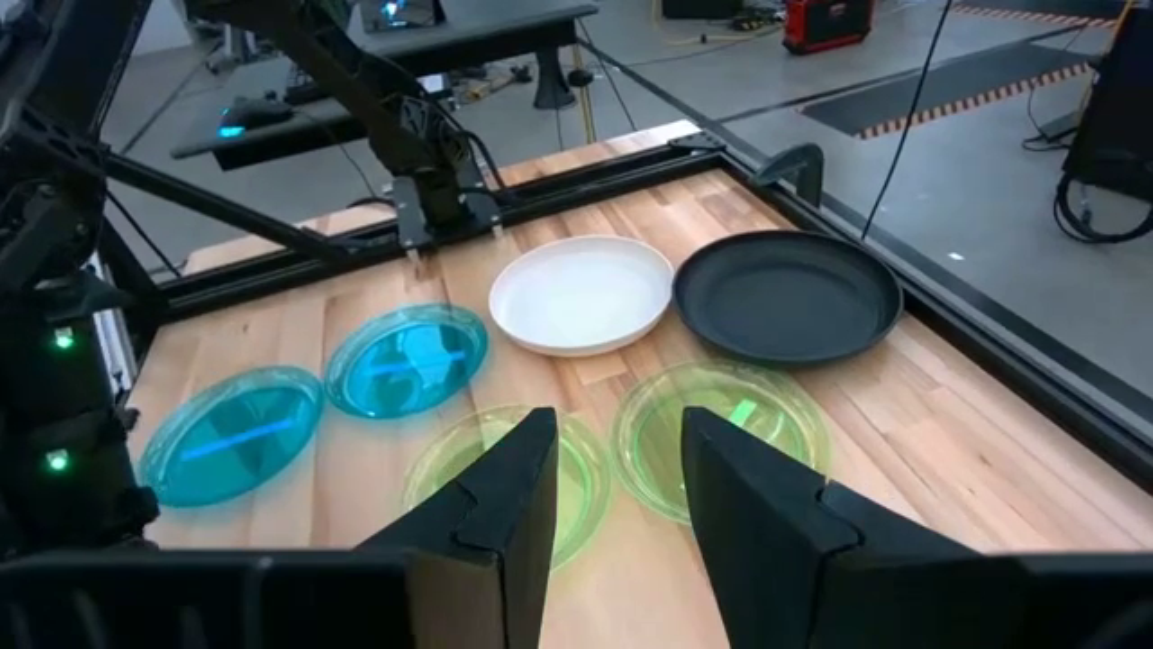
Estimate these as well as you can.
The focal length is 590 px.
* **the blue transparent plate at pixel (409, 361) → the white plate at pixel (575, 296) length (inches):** 6.9
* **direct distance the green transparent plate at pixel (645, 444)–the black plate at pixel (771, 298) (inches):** 8.3
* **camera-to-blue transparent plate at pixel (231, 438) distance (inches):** 19.8
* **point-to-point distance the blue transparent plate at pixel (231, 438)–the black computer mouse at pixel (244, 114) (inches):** 29.5
